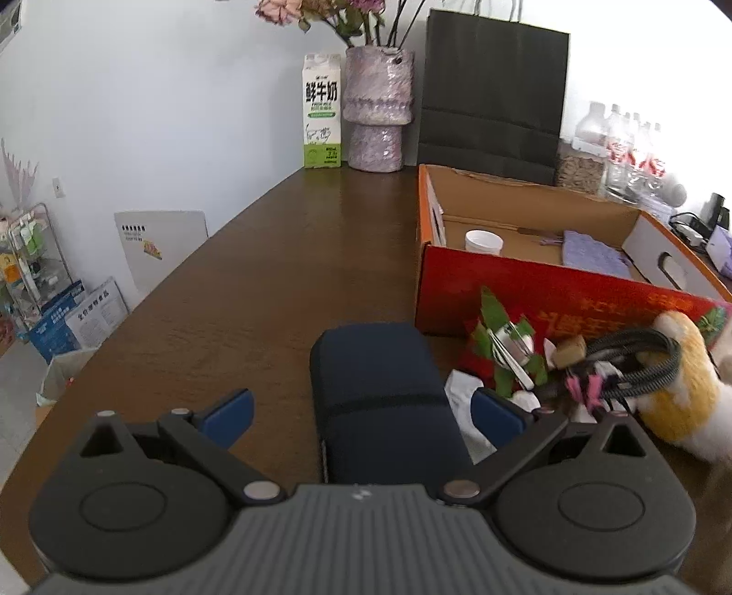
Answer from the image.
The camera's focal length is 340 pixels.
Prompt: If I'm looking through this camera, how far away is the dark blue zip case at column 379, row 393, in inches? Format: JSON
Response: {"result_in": 6.6}

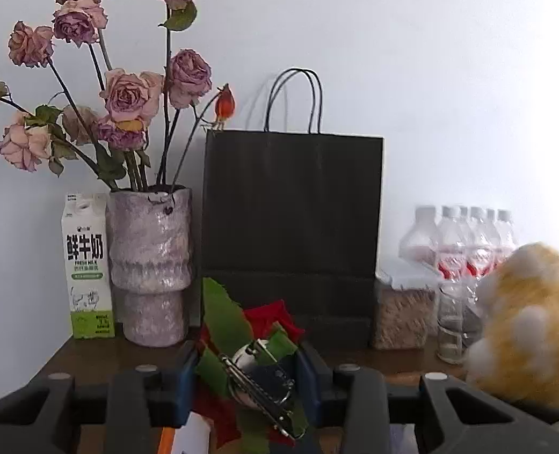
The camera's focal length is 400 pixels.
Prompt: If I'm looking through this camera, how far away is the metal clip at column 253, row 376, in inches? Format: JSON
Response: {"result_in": 5.2}

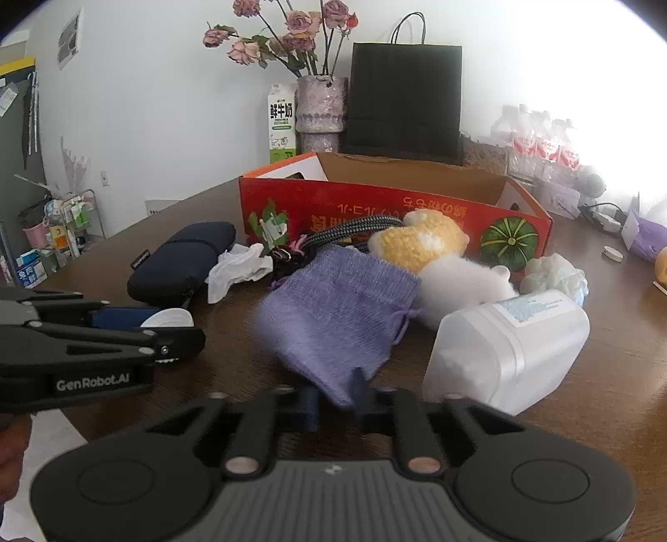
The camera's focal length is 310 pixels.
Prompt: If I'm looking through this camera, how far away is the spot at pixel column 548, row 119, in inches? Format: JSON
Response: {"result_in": 19.9}

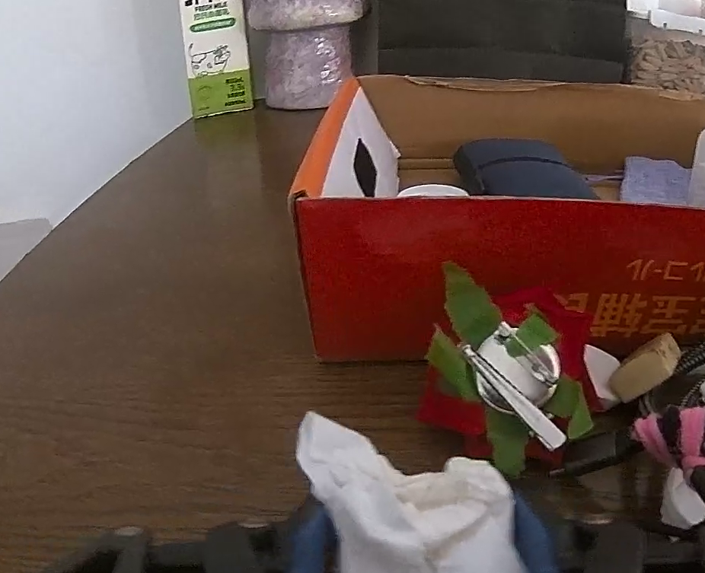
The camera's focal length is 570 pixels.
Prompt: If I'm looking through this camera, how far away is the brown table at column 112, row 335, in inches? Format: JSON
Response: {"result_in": 10.5}

